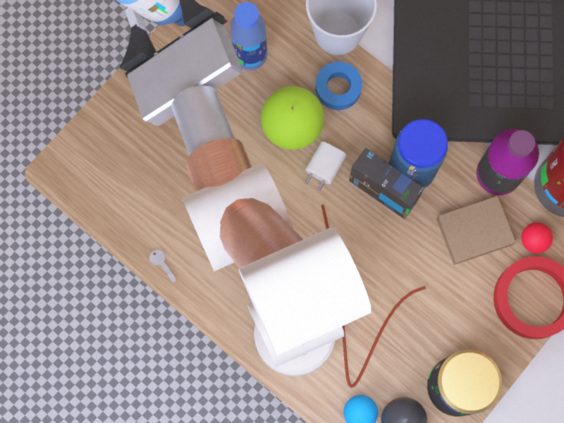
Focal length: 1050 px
From this vantage point, how far off is the bottle at (249, 36)? Measure in cm. No need to be exact. -> approx. 131 centimetres
Give me the depth of the point at (314, 353). Measure in cm. No need to be exact. -> approx. 130 centimetres
Estimate the distance between the camera and the box at (385, 183). Measure in cm. No need to be exact. -> approx. 130 centimetres
Camera distance of the ball at (536, 237)? Measure in cm. No need to be exact. -> approx. 132 centimetres
what depth is the point at (223, 218) at
Measure in cm. No need to be exact. -> approx. 96 centimetres
